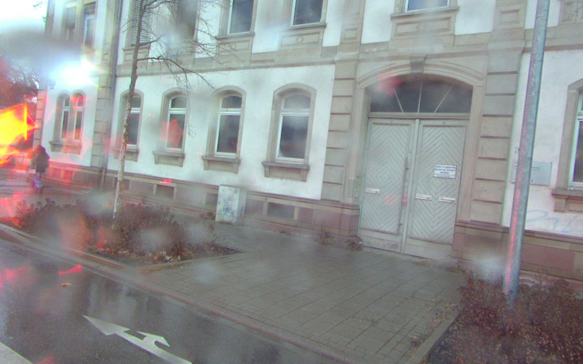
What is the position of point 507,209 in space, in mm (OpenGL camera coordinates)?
(4366, -544, -7922)

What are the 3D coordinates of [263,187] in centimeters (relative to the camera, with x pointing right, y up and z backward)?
(-77, -15, -1133)

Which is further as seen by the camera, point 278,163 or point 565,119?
point 278,163

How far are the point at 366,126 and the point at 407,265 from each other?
11.6 feet

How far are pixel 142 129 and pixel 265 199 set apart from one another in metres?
6.04

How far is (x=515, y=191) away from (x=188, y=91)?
32.9 feet

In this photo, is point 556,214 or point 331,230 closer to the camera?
point 556,214

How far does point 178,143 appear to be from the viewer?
13.1 metres

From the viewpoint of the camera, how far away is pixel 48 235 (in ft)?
25.4

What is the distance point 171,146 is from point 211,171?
2425mm

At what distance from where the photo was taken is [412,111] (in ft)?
31.4

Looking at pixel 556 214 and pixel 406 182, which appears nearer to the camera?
pixel 556 214

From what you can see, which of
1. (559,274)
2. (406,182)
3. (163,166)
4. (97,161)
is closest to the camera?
(559,274)

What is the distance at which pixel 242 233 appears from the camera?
10312 millimetres

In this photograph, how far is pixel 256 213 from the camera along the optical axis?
11.4m

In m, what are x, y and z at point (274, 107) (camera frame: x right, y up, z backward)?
(-0.49, 2.03, -11.32)

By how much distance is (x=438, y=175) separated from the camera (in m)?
9.11

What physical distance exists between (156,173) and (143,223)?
725cm

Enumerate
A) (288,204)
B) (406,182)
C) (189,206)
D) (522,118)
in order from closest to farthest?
(522,118), (406,182), (288,204), (189,206)

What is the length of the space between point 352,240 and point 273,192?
2790 mm

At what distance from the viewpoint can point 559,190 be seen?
7350 millimetres

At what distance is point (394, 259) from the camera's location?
8.57m

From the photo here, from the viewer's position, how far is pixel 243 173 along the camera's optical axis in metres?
11.8
